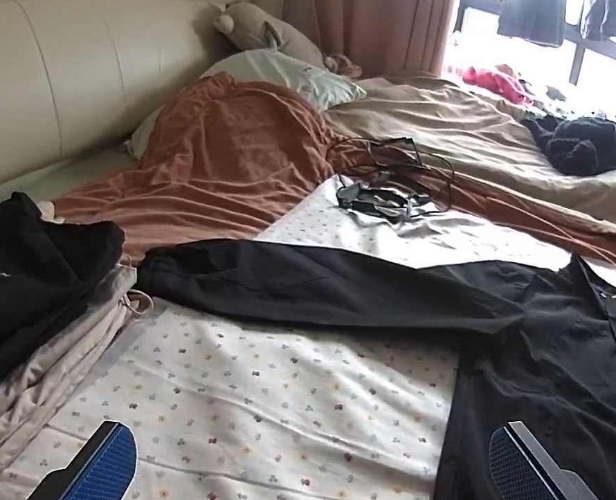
The jacket at (x=603, y=408) appears at a camera distance of three hundred seventy millimetres.
Of the surface at (x=424, y=328) and the bed at (x=251, y=428), the one in front from the camera's view is the bed at (x=251, y=428).
The distance from the camera to the surface at (x=175, y=213) is six hundred sixty-three millimetres.
Seen from the camera, the surface at (x=322, y=44) lies at a depth of one thousand five hundred ninety-one millimetres.
The camera sees the surface at (x=306, y=247) at a depth of five hundred eighty-nine millimetres.
